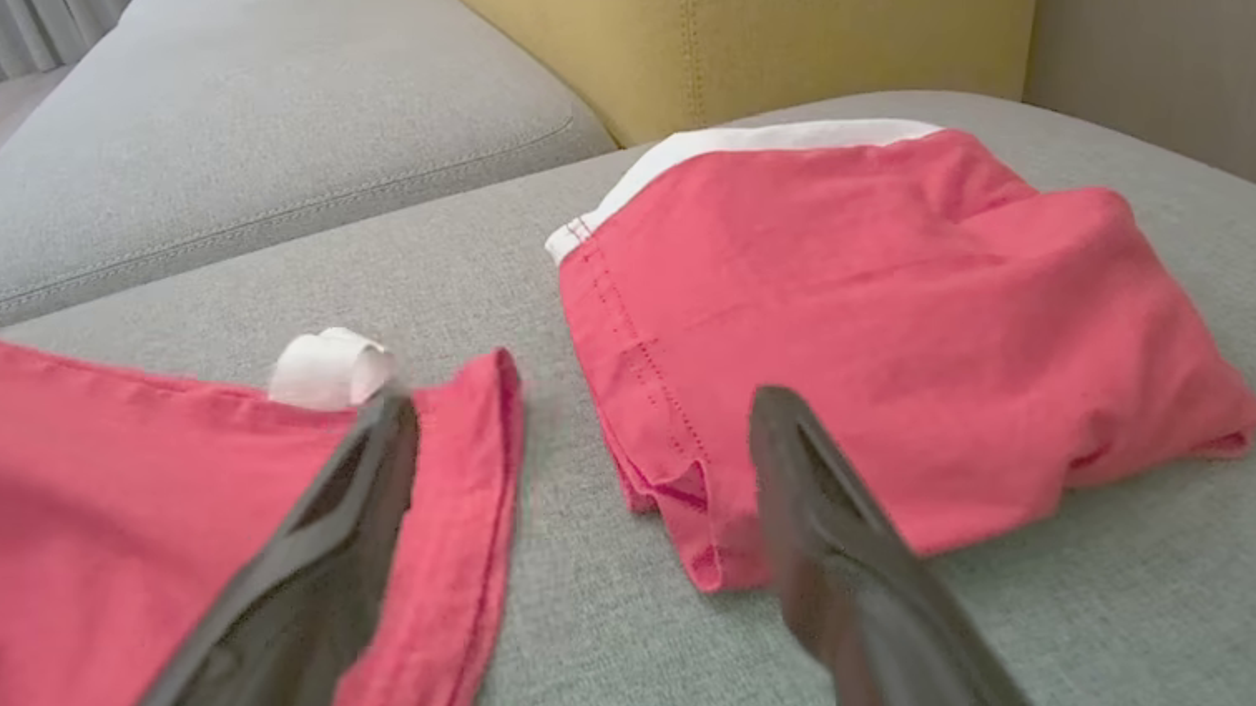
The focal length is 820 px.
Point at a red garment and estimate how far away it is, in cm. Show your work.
Pixel: (957, 301)
Endpoints: (604, 425), (1149, 245)
Apparent size = √((1149 − 604)² + (425 − 245)²) = 574 px
Real size ≈ 15.6 cm
Depth = focal length × real size / apparent size = 820 × 15.6 / 574 = 22.3 cm
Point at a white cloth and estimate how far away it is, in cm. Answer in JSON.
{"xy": [869, 132], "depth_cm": 28.3}
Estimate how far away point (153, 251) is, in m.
0.55
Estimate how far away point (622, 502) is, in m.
0.21
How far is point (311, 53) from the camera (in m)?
0.79
